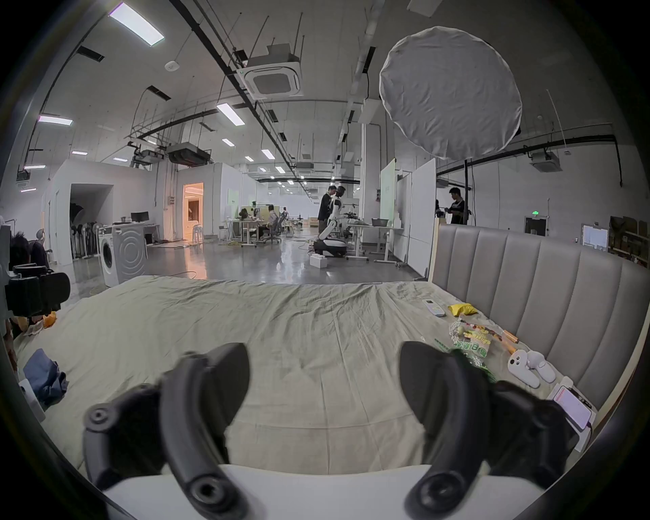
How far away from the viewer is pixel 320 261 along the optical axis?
3178 millimetres

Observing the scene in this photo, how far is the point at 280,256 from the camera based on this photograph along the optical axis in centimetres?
416.0

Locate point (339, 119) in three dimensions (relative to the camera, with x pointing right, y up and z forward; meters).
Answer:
(0.512, 5.101, 5.754)

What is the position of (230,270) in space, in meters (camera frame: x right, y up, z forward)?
(-1.631, -0.181, 3.036)

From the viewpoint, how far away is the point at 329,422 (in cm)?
26.3

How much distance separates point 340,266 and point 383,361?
9.849ft

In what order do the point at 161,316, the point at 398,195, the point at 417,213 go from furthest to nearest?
the point at 398,195 → the point at 417,213 → the point at 161,316

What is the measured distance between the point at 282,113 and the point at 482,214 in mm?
8697

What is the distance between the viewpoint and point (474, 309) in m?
0.610

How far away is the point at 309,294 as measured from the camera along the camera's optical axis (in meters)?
0.862

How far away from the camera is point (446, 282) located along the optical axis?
873mm

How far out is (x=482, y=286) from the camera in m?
0.614

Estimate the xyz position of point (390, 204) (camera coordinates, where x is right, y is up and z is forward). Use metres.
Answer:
(1.355, 1.145, 3.745)

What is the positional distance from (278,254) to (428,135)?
3.868m

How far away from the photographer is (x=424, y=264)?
264.4 centimetres

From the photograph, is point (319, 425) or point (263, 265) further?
point (263, 265)

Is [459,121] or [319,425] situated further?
[459,121]

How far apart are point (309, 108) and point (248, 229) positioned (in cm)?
471.3

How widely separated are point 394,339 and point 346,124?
7.175 meters

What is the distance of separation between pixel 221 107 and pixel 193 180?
4052 mm

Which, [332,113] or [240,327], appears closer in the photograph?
[240,327]

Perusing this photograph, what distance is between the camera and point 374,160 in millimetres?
5479

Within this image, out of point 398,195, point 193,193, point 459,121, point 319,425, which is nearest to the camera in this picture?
point 319,425
